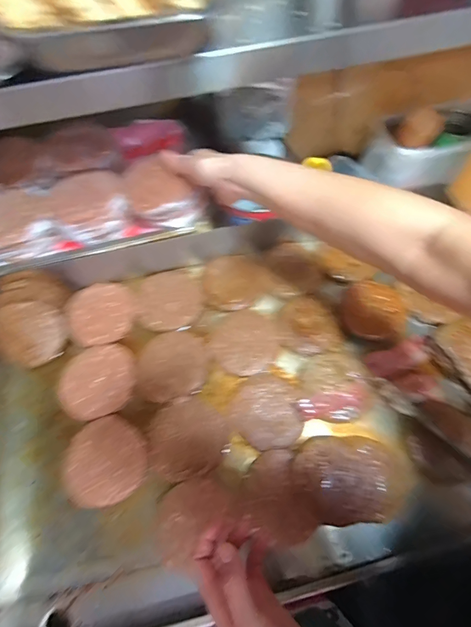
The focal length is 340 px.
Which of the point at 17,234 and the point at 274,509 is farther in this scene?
the point at 17,234

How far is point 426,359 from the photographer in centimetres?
49.5

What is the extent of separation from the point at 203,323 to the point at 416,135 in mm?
605

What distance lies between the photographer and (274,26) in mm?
357

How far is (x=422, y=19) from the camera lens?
366 mm

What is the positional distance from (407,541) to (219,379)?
305mm

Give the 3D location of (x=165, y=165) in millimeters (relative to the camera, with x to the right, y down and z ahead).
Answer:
(-93, -198, 456)

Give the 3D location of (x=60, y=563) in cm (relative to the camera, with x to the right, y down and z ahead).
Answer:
(-21.3, 30.3, 41.5)

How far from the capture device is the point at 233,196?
16.20 inches

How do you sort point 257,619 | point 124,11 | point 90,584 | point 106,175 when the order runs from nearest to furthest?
point 257,619 < point 124,11 < point 90,584 < point 106,175

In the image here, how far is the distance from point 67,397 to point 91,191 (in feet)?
0.971

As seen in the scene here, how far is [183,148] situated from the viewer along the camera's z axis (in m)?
0.613

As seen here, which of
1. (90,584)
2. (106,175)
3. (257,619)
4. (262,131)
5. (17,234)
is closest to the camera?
(257,619)

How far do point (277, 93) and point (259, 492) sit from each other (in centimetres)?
63.1

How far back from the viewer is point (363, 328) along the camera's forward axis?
51.9 centimetres

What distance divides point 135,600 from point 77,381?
275mm

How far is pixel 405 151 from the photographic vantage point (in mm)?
744

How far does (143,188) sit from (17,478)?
42.5cm

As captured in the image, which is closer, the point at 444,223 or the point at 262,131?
the point at 444,223

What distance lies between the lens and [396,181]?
0.791m

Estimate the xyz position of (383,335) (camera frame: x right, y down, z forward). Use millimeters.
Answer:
(220, 33, 508)

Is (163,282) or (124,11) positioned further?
(163,282)

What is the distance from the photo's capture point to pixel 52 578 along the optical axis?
40.4 centimetres
